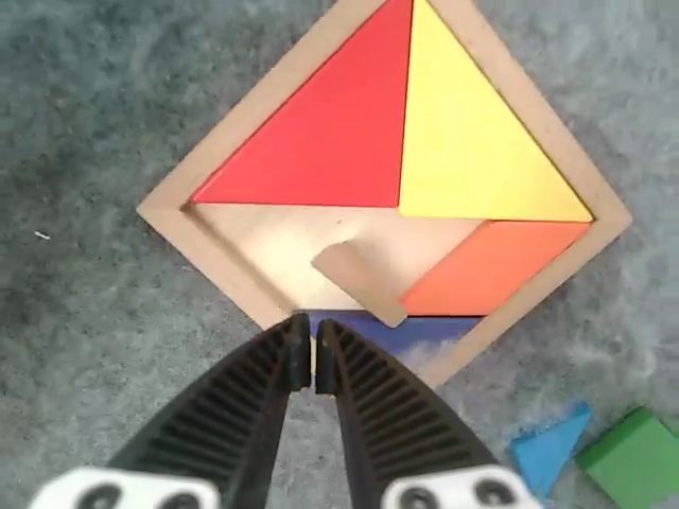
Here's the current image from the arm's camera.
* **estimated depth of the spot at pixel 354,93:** 6 in.
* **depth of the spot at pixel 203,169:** 6 in.
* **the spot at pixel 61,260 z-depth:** 6 in.
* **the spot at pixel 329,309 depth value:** 7 in.
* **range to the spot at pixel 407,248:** 7 in.
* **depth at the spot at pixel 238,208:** 6 in.
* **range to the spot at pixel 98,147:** 6 in.
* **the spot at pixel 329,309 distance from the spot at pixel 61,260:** 4 in.
